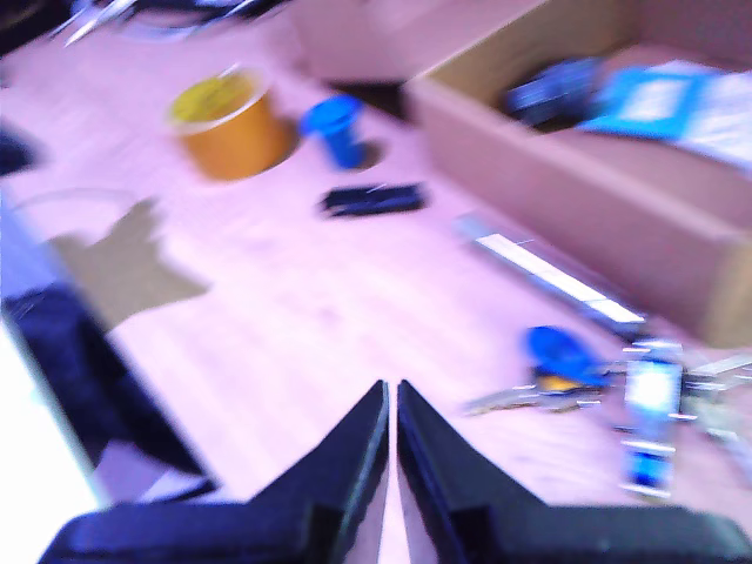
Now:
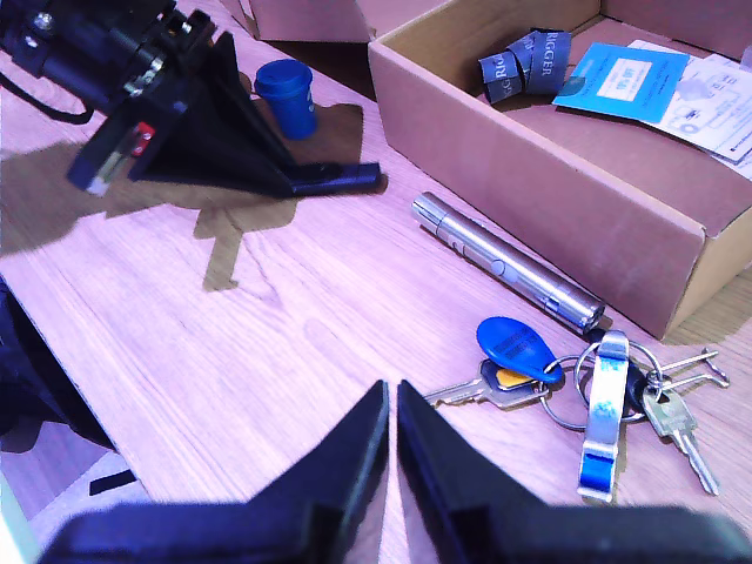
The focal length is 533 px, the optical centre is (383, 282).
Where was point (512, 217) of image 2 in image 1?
[555, 232]
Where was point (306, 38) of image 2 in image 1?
[356, 75]
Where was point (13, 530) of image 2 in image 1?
hidden
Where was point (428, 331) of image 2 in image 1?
[477, 341]
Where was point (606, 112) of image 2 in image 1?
[644, 129]
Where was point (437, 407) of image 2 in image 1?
[490, 410]
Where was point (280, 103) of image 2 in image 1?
[329, 137]
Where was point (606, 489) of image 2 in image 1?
[657, 486]
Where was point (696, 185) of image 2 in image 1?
[736, 195]
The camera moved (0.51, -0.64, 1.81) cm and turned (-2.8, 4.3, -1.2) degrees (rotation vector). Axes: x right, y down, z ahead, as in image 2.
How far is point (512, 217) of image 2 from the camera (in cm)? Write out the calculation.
Same point in image 1: (555, 232)
Lens distortion: small
With the camera's turn undone = (555, 232) rotated by (2.8, -4.3, 1.2) degrees = (514, 210)
Disparity in y = 210 - 217 = -7 px, too small to triangulate
Estimated depth ≈ 27.1 cm
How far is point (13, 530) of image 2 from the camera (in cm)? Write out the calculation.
Same point in image 1: hidden, so can't triangulate
Estimated depth ≈ 27.5 cm
